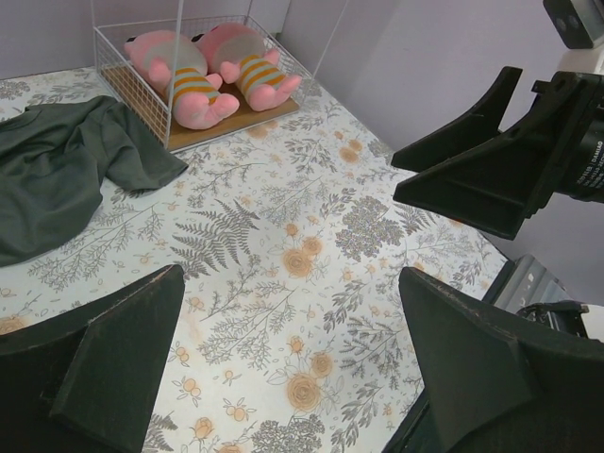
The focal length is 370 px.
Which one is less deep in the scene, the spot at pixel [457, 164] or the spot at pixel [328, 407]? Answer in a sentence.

Comparing the spot at pixel [457, 164] and the spot at pixel [328, 407], the smaller distance from the camera belongs to the spot at pixel [457, 164].

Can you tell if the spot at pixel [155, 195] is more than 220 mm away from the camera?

yes

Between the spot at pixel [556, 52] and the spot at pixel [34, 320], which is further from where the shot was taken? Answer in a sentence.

Checking the spot at pixel [34, 320] against the spot at pixel [556, 52], the farther from the camera turns out to be the spot at pixel [556, 52].

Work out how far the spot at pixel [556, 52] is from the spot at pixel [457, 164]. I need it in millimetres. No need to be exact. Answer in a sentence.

The spot at pixel [556, 52] and the spot at pixel [457, 164] sit about 499 mm from each other.

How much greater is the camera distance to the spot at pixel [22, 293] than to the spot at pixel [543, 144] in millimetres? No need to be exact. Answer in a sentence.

In this image, the spot at pixel [22, 293] is behind the spot at pixel [543, 144] by roughly 165 mm.

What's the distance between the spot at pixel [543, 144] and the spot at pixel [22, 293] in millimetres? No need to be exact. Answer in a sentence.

The straight-line distance between the spot at pixel [543, 144] and the spot at pixel [22, 293] is 471 mm.

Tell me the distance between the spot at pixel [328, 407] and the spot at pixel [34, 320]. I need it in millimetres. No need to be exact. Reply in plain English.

Straight-line distance, the spot at pixel [328, 407] to the spot at pixel [34, 320]: 327 mm.

